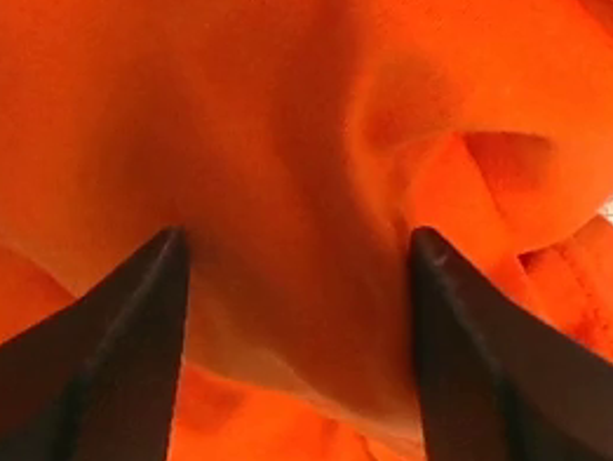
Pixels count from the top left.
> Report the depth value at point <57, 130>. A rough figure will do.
6 in
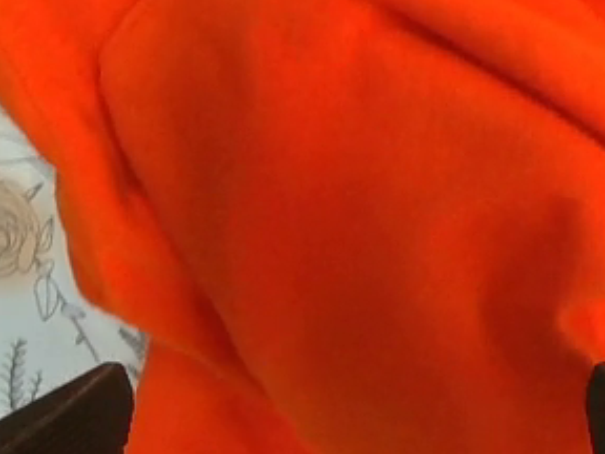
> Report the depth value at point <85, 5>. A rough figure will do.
7 in
